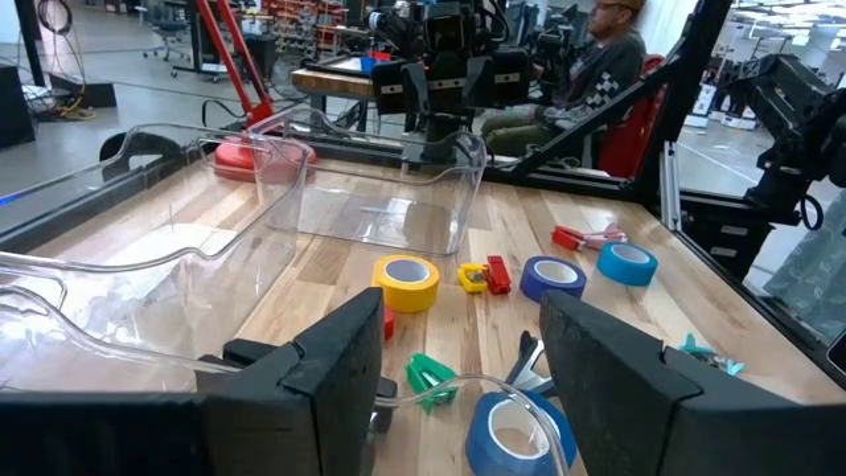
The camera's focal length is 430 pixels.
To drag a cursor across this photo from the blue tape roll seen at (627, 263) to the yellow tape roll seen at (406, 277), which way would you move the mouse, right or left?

left

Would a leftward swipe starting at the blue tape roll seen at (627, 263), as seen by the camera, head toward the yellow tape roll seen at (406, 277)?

yes

